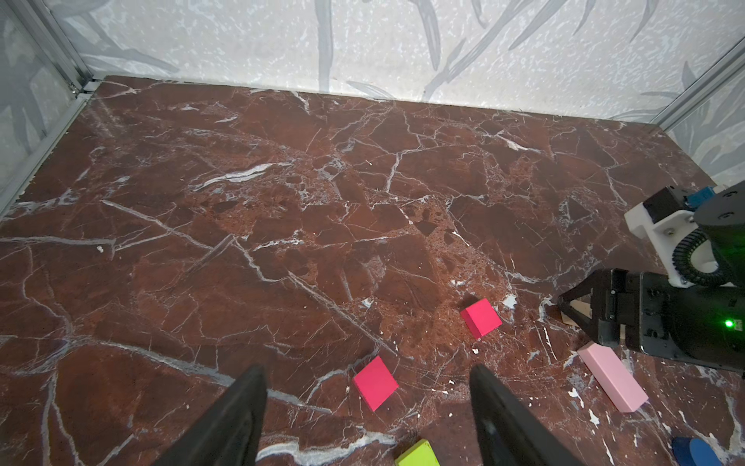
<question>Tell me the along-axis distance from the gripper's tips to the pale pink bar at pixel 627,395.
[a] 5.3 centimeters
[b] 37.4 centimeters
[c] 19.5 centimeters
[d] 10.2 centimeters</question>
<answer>d</answer>
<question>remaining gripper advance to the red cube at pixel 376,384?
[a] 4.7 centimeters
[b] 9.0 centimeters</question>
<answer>b</answer>
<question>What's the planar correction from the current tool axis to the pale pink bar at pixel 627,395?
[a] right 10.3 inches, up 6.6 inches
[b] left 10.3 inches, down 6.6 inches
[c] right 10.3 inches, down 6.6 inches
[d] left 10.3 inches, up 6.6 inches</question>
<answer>c</answer>
